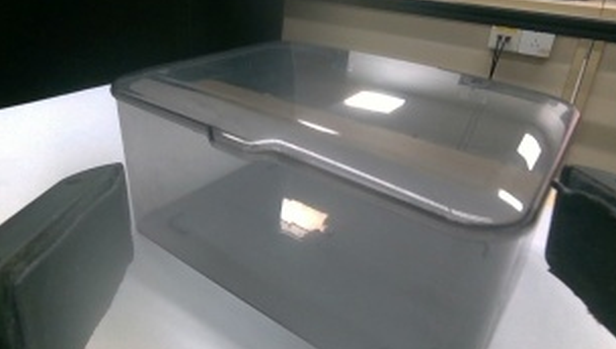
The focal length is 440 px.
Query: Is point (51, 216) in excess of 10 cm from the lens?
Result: no
